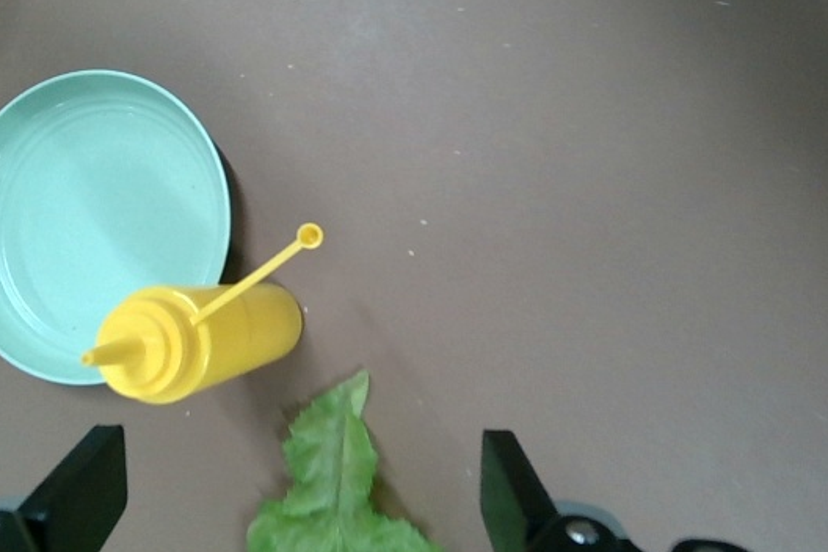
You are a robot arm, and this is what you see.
Filling the blank in 'the yellow squeeze bottle at column 173, row 341 is to the ___ of the green lettuce leaf', which word makes it true, left or right?
Answer: Left
To guide a person at the camera from the green lettuce leaf to the yellow squeeze bottle at column 173, row 341, do I say go right or left?
Answer: Left
Suppose a fan blew on the mint-green plate at column 91, row 196 from the side that faces away from the centre of the picture. Which way would it get pushed, right or left?
Answer: Right
If a point cloud filter discards everything beyond a cutoff distance, which of the yellow squeeze bottle at column 173, row 341 or the green lettuce leaf could survive while the other is cut?
Answer: The yellow squeeze bottle
